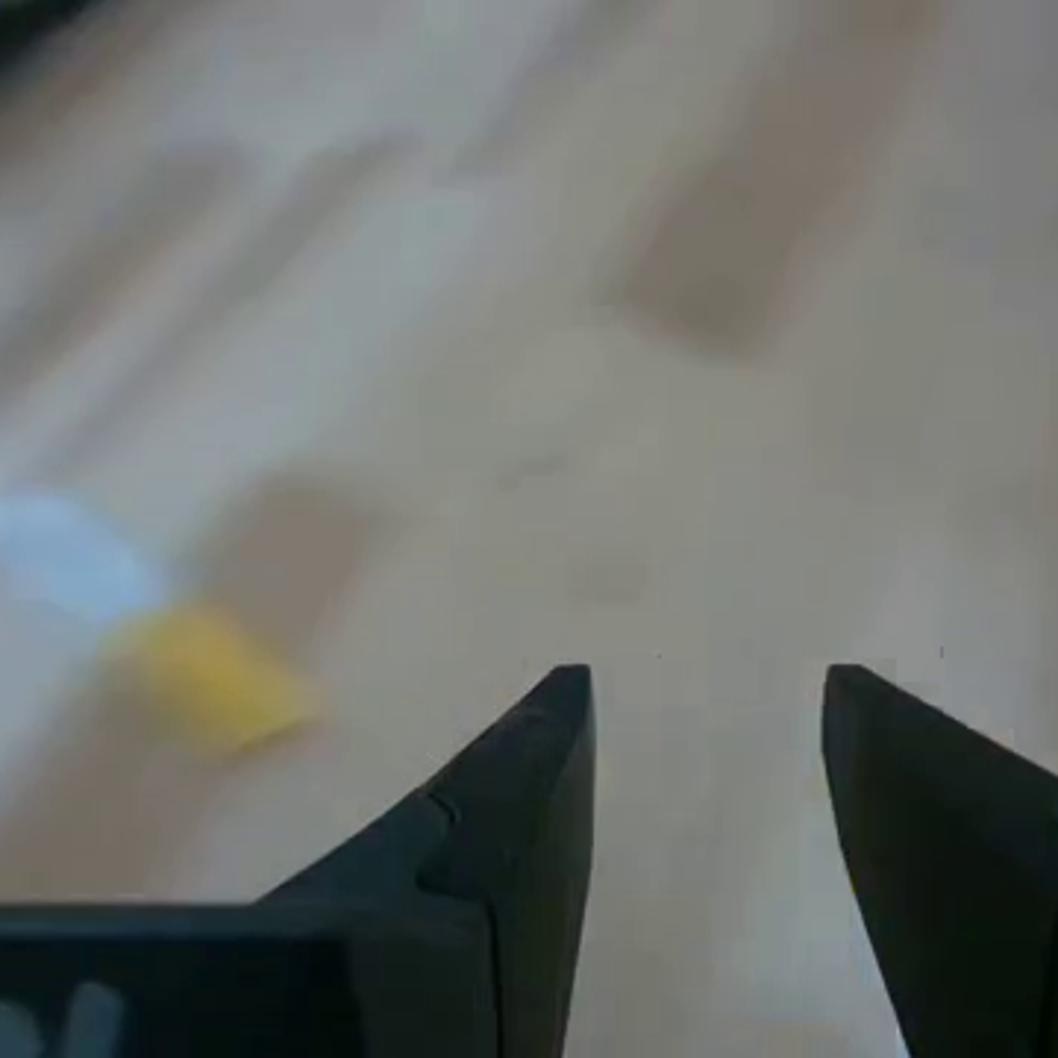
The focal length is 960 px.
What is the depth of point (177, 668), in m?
0.20
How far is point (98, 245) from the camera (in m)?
0.25
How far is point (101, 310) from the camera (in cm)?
23.9
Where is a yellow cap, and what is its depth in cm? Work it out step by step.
Position in the image: (213, 674)
Endpoints: (177, 715), (246, 634)
Span in the image = sqrt((246 - 177)^2 + (715 - 634)^2) = 106 px
Physical span: about 2.1 cm
Distance = focal length * physical span / span in the image = 960 * 2.1 / 106 = 19.0 cm
